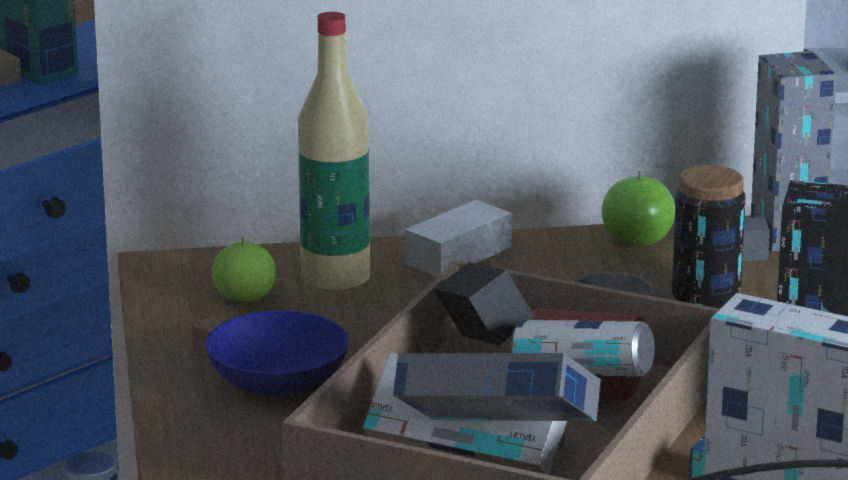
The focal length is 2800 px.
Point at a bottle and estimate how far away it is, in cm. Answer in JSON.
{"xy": [333, 169], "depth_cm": 299.2}
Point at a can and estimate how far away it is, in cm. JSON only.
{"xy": [590, 344], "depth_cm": 270.9}
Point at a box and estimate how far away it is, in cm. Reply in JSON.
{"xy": [497, 386], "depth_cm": 255.5}
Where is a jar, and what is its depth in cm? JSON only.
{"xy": [708, 235], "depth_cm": 295.9}
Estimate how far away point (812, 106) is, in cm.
307.5
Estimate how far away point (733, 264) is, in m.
2.983
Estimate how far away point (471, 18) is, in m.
3.179
